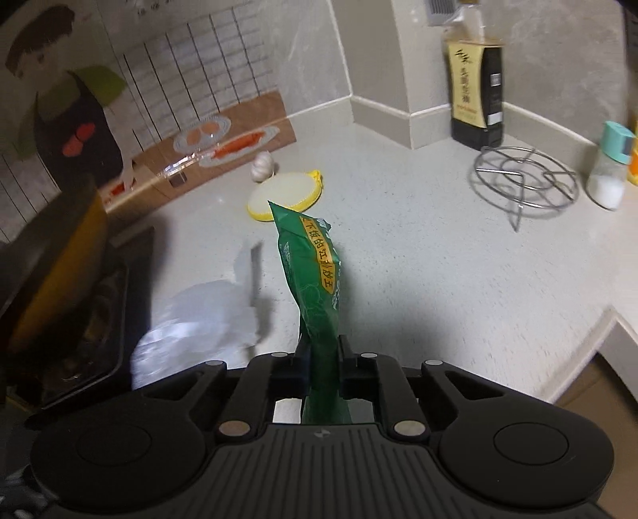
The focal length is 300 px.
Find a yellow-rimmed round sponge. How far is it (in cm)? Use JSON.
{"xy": [285, 197], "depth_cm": 39.7}
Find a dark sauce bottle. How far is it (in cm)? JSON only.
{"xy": [476, 88], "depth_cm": 33.2}
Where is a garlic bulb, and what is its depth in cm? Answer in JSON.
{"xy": [262, 165], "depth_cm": 44.3}
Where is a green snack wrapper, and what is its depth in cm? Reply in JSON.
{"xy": [314, 288], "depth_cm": 14.8}
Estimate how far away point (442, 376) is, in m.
0.08
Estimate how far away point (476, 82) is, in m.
0.33
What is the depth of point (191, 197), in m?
0.51
